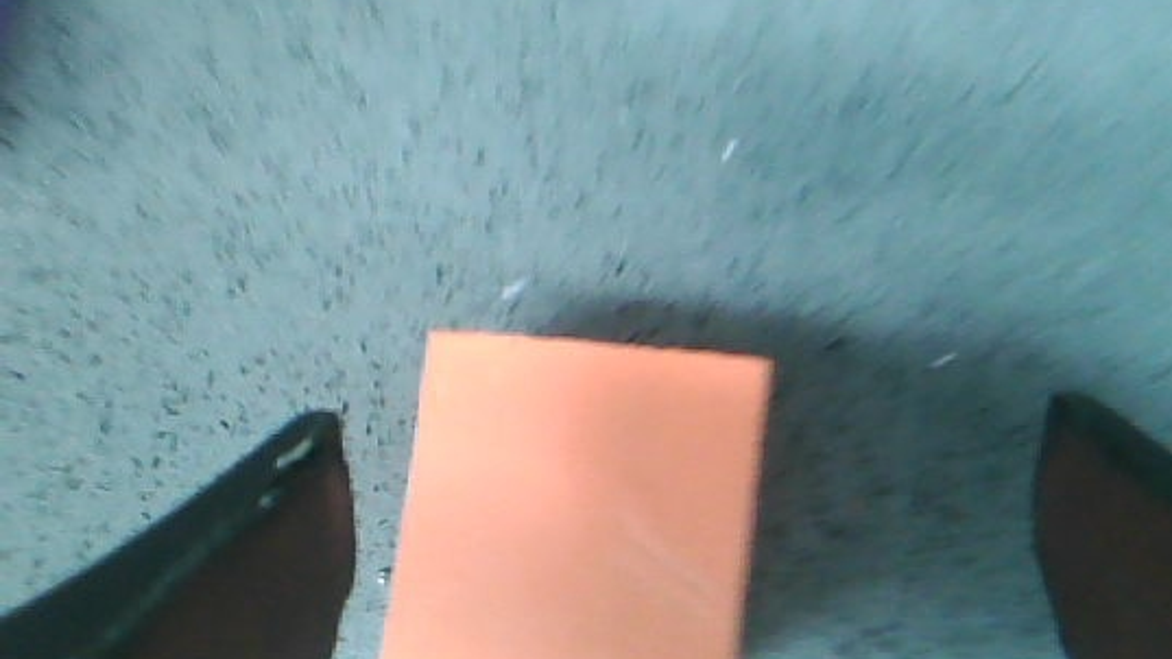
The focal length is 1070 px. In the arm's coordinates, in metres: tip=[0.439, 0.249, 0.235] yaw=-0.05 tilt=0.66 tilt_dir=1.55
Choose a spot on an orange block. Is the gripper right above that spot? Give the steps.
Orange block: at (579, 531)
Going straight down, the gripper lands at: (727, 498)
Offset right in the picture ≈ -0.025 m
Offset up in the picture ≈ -0.004 m
Picture right, in the arm's axes = (cos(yaw), sin(yaw)) = (cos(-0.05), sin(-0.05)) = (0.999, -0.050)
Picture up, in the arm's axes = (-sin(yaw), cos(yaw)) = (0.050, 0.999)
Move = offset right × picture right + offset up × picture up = -0.025 × (0.999, -0.050) + (-0.004) × (0.050, 0.999) = (-0.025, -0.003) m
Goal = tip + move = (0.439, 0.249) + (-0.025, -0.003) = (0.414, 0.246) m
Distance to move = √((-0.025)² + (-0.003)²) = 0.025 m
Lined up (within 0.02 m)? 0.025 ≥ 0.02, so no
